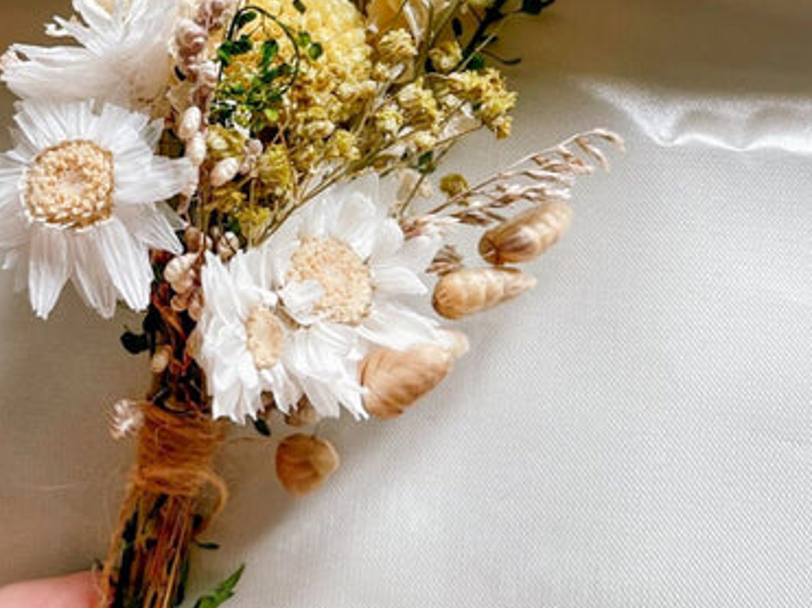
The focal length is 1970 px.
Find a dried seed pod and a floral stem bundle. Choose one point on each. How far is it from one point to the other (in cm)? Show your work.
Dried seed pod: at (526, 232), depth: about 25.4 cm
Floral stem bundle: at (274, 154), depth: about 24.3 cm
Difference in the image plane: about 3.4 cm
Depth difference = 25.4 - 24.3 = 1.1 cm
Total distance = sqrt(difference in the image plane^2 + depth difference^2) = sqrt(3.4^2 + 1.1^2) = 3.6 cm
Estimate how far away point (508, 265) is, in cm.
26.1
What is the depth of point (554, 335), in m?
0.28
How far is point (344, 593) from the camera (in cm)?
27.1
